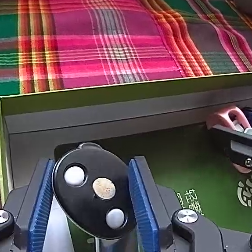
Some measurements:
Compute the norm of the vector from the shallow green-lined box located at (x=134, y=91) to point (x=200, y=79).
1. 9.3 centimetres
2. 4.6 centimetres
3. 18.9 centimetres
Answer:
2
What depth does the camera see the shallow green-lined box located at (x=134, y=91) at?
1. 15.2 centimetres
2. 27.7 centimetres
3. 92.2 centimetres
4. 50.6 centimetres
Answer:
1
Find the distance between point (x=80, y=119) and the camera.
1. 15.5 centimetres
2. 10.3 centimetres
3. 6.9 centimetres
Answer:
1
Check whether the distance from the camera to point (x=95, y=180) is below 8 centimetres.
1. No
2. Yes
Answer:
1
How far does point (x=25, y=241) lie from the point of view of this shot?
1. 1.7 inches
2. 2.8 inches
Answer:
2
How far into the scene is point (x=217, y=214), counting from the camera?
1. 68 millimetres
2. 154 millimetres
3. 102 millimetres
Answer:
2
